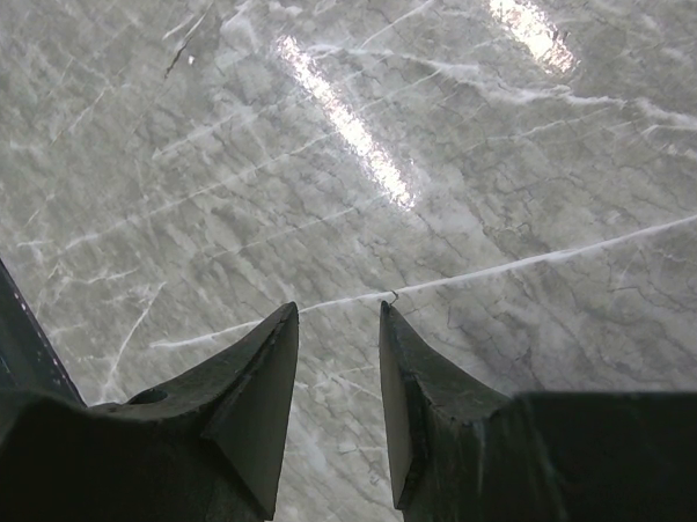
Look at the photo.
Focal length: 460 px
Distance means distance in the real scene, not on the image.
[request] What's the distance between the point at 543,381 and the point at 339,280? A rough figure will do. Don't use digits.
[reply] ninety-seven millimetres
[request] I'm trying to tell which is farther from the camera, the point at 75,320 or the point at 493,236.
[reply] the point at 75,320
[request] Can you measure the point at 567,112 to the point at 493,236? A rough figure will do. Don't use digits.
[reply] fifty-one millimetres
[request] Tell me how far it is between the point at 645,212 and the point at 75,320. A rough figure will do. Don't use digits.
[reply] three hundred fifty-two millimetres
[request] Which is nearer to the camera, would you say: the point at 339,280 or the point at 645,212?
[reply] the point at 645,212
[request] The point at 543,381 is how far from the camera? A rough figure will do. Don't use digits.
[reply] one hundred seventy-eight millimetres
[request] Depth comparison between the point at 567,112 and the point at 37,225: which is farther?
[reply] the point at 37,225
